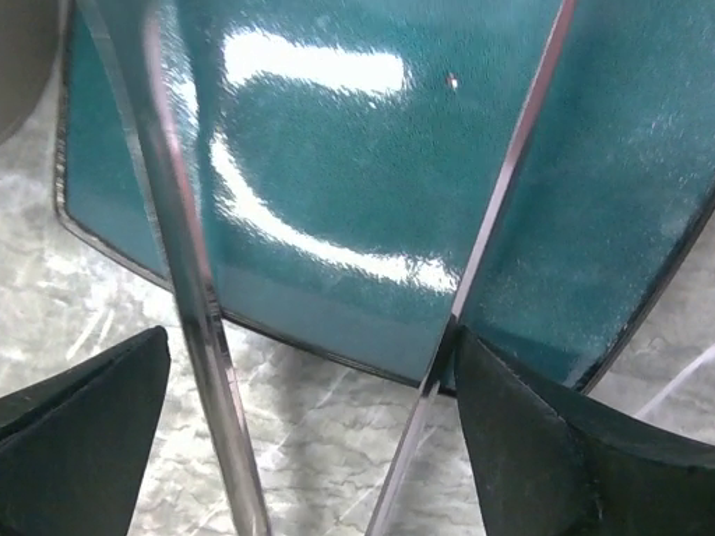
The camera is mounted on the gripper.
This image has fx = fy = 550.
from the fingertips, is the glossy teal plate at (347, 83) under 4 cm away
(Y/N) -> N
